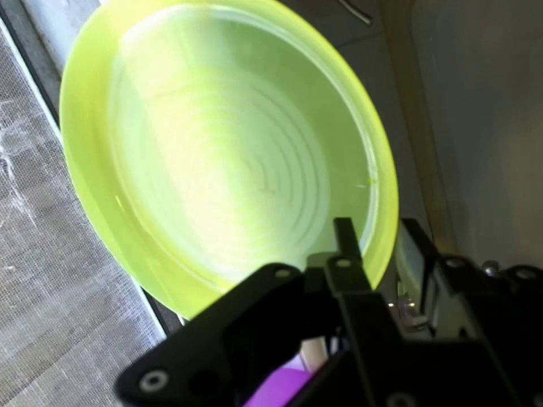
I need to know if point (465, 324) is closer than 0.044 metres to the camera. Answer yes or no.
No.
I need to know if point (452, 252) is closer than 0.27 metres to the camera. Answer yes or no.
No.
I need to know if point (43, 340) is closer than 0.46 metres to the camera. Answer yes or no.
Yes.
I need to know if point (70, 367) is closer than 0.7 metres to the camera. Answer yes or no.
Yes.
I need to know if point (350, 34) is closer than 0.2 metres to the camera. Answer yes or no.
No.
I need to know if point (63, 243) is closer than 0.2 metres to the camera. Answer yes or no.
No.
